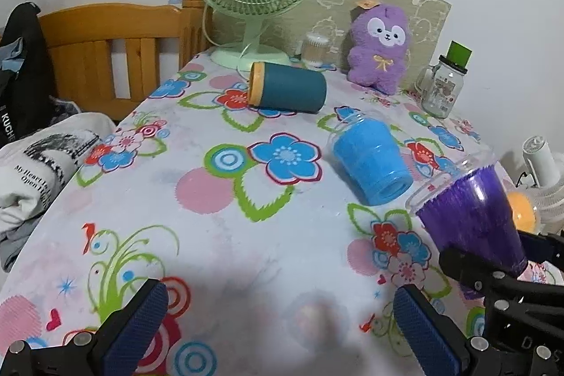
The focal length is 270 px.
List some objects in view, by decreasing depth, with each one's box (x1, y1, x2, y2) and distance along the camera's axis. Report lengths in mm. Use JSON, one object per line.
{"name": "cotton swab container", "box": [301, 32, 330, 67], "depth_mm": 543}
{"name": "glass jar", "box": [414, 55, 467, 119], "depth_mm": 483}
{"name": "purple plush toy", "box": [348, 4, 409, 95], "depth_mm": 473}
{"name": "dark teal cylinder", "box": [249, 62, 327, 113], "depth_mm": 342}
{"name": "blue plastic cup", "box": [331, 113, 413, 206], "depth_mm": 253}

